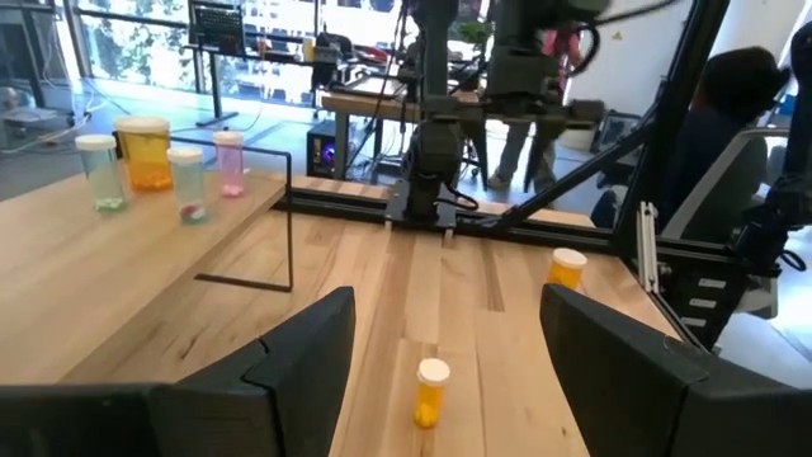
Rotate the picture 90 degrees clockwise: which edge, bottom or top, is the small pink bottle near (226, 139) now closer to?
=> top
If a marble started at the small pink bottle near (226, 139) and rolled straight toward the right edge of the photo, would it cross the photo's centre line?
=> yes
